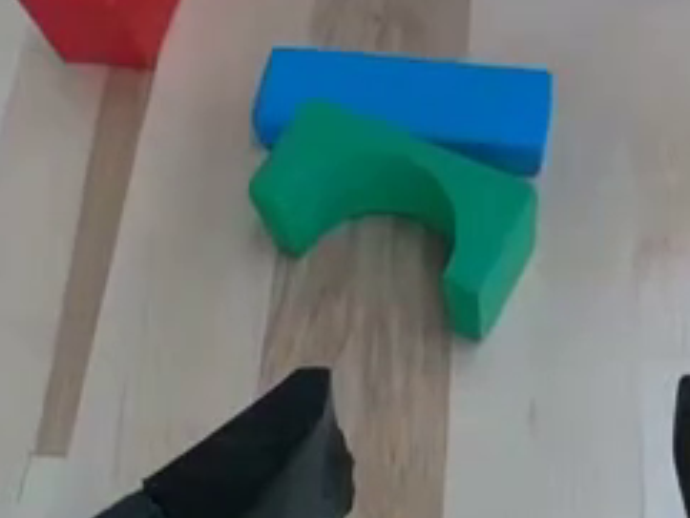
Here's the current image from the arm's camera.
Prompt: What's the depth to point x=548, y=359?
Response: 21.5 cm

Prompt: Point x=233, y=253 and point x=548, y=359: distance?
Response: 8.5 cm

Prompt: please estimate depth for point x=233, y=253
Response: 24.3 cm

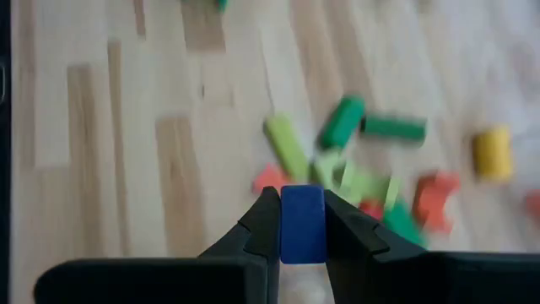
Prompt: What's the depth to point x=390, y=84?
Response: 34.1 cm

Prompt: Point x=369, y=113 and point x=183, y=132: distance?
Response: 21.8 cm

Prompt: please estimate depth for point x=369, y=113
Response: 32.9 cm

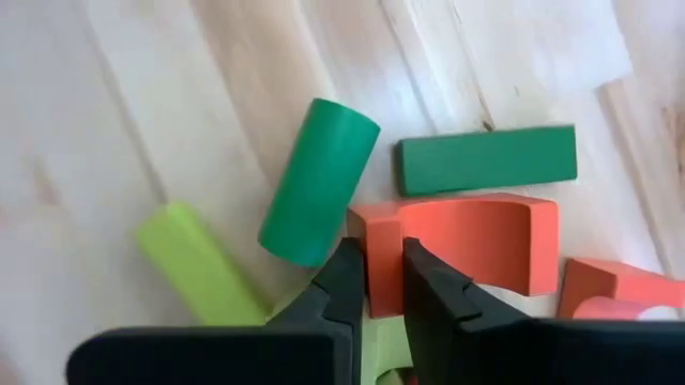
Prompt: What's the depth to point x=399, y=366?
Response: 14.3 cm

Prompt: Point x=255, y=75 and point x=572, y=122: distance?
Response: 14.4 cm

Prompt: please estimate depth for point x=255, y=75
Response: 15.1 cm

